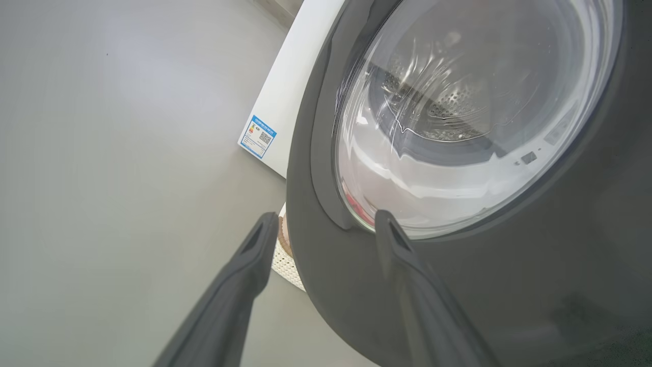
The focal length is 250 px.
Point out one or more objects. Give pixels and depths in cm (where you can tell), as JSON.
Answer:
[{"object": "blue label", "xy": [258, 137], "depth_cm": 65.8}, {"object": "door", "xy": [458, 285]}]

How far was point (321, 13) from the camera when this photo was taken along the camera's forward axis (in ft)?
1.35

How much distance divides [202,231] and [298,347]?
33.7 centimetres

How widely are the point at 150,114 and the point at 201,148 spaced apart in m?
0.14

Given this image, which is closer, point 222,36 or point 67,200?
point 67,200

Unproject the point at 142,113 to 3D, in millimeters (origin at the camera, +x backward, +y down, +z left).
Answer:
(-590, -200, 456)

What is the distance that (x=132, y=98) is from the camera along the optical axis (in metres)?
0.59

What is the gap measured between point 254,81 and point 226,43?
18.3 cm

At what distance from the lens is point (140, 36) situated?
2.242 ft

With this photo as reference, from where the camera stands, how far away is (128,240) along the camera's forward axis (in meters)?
0.46

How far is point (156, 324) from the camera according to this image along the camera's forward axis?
423 mm

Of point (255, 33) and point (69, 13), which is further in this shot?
point (255, 33)

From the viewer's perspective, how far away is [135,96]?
60.0 cm

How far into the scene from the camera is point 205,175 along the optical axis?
0.61 meters

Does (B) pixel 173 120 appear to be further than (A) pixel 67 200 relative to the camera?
Yes

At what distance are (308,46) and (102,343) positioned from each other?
624 millimetres

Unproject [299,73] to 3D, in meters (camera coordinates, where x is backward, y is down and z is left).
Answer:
(-0.506, -0.251, 0.057)

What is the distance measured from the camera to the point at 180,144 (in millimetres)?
612
